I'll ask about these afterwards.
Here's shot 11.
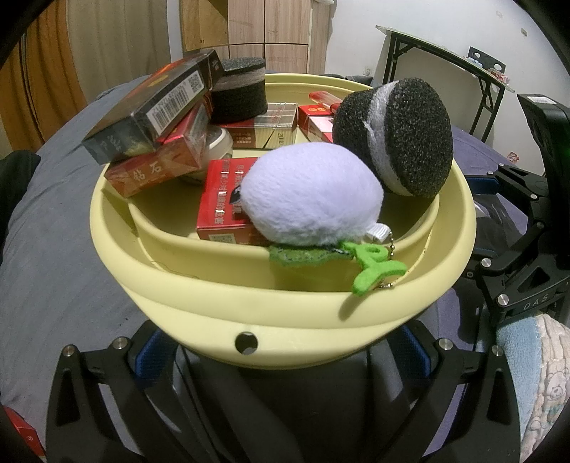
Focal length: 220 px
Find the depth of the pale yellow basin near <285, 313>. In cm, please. 5.5
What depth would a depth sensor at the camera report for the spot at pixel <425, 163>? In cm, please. 7.8
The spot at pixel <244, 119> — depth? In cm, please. 15.4
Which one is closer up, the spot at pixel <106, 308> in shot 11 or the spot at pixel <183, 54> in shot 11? spot at pixel <106, 308> in shot 11
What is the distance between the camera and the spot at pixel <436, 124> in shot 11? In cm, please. 7.3
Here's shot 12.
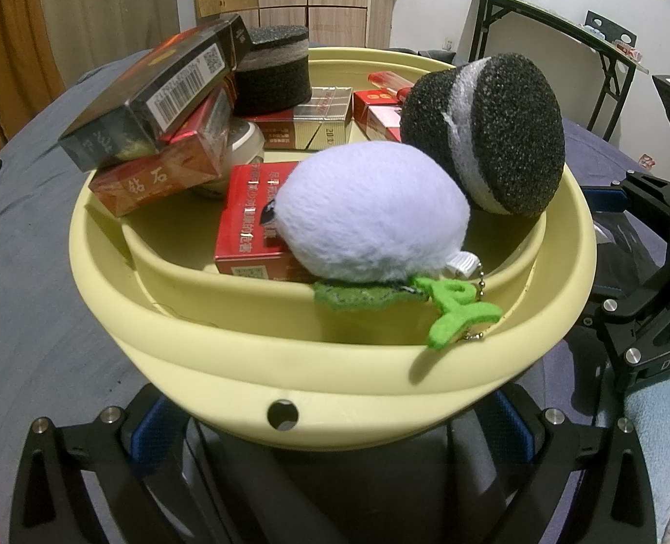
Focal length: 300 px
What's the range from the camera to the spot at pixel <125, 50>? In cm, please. 93.8
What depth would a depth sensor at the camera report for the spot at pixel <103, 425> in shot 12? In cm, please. 5.5
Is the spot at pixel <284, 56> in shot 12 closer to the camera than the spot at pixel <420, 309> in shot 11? no
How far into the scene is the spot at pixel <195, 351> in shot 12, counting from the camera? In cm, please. 5.7
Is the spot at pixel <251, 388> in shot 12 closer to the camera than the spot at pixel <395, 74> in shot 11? yes
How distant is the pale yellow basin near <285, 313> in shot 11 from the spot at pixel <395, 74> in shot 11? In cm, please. 203.5
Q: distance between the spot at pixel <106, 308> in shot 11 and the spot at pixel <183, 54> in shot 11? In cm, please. 224.3
